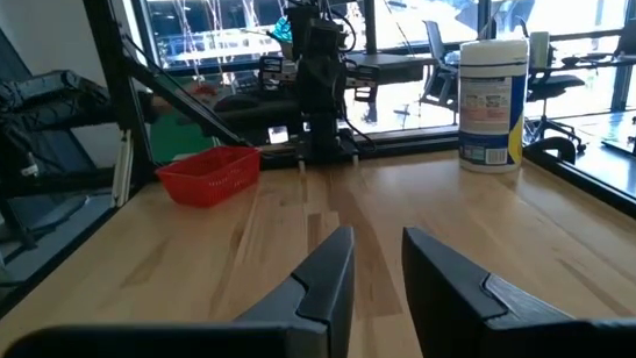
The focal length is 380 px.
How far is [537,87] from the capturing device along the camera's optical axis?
2.802 m

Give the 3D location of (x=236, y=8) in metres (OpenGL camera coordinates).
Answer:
(-0.680, 1.440, -3.224)

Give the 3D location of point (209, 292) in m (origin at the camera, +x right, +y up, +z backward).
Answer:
(-0.113, -0.120, -0.409)

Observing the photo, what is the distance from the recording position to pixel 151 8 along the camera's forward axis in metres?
3.252

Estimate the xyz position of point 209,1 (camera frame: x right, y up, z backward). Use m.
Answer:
(-0.898, 1.485, -3.206)

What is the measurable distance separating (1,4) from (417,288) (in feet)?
12.651

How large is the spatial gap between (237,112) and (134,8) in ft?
9.348

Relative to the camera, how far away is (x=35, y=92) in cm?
79.0

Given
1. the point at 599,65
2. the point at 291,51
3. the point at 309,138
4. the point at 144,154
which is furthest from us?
the point at 599,65

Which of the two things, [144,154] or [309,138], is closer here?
[144,154]

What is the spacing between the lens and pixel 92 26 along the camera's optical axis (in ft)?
2.146

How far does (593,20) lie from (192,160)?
4.024 m

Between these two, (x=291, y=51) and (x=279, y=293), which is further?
(x=291, y=51)

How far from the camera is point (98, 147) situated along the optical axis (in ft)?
11.236

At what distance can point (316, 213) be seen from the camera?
55.5cm

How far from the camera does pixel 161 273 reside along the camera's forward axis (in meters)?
0.454

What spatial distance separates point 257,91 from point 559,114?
3.373 m

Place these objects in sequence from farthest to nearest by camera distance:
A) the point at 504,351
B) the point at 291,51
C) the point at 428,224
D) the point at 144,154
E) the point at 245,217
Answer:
the point at 144,154 → the point at 291,51 → the point at 245,217 → the point at 428,224 → the point at 504,351

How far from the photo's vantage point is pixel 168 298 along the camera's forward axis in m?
0.409

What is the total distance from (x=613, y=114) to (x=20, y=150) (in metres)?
4.224

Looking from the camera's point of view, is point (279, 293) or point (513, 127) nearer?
point (279, 293)

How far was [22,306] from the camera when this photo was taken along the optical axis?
425mm

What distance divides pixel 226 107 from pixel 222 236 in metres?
0.611
